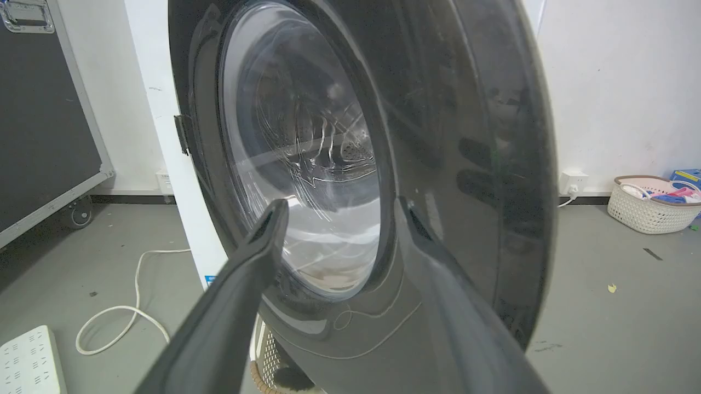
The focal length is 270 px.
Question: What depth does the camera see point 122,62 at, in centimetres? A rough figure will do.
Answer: About 87 centimetres from the camera.

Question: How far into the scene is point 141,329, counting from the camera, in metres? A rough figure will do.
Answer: It's roughly 0.62 metres from the lens.

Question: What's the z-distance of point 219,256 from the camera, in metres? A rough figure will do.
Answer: Maybe 0.55 metres.

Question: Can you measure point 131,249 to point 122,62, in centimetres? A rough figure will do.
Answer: It comes to 63 centimetres.

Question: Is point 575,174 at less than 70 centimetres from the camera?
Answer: No.

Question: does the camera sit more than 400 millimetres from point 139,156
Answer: Yes.

